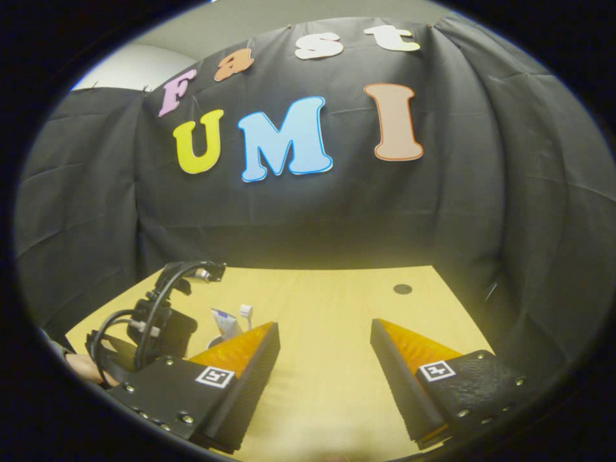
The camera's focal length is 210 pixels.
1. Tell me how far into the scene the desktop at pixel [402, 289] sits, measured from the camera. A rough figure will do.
Approximately 51 cm
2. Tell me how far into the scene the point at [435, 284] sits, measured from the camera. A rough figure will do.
Approximately 50 cm
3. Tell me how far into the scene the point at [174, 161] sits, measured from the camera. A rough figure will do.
Approximately 81 cm
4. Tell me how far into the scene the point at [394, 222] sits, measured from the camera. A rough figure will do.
Approximately 61 cm
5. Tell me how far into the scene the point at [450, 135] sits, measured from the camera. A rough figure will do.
Approximately 47 cm
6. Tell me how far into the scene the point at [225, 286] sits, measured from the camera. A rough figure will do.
Approximately 61 cm
